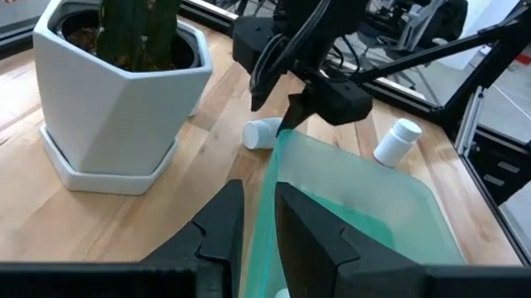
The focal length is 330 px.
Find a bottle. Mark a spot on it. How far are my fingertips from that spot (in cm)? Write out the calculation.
Where the fingertips would meet: pixel (263, 199), depth ≈ 11.0 cm
Bottle: pixel (397, 142), depth ≈ 48.5 cm
Ahead = object depth − fingertip depth = 48.5 − 11.0 = 37.5 cm
Right of the fingertips ≈ 23.5 cm
Down from the fingertips ≈ -1.8 cm
Distance = √(ahead² + right² + down²) = √(37.5² + 23.5² + (-1.8)²) = 44.3 cm
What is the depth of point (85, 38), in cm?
27.8
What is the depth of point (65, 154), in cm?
29.0
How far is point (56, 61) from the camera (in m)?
0.23
